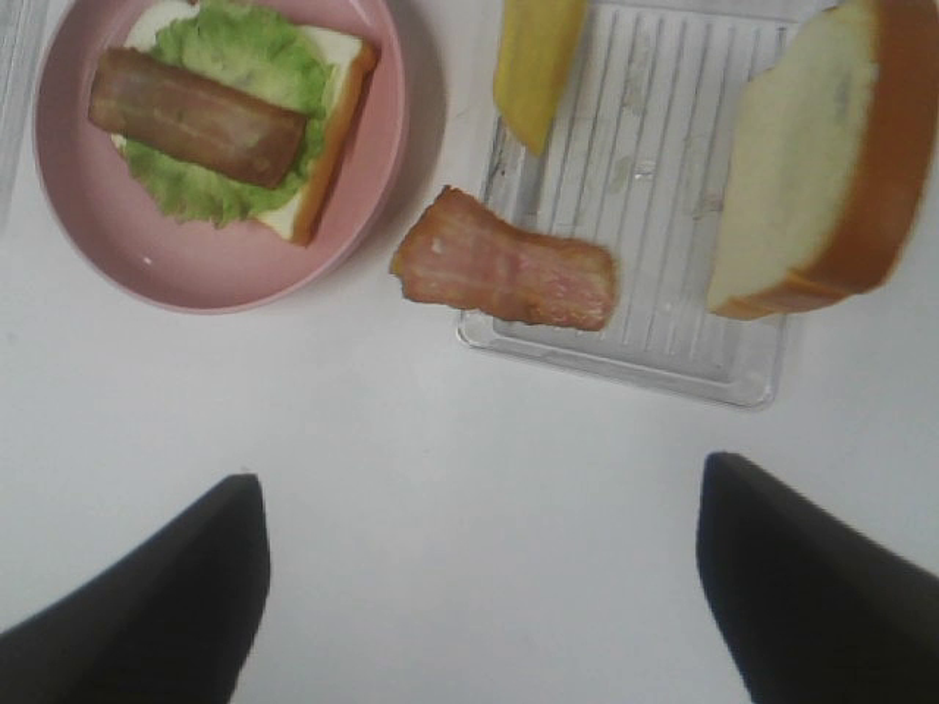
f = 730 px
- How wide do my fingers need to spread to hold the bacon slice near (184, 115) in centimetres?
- 4.2 centimetres
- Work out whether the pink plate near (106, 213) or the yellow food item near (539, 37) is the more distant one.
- the pink plate
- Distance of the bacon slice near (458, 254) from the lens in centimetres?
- 29.5 centimetres
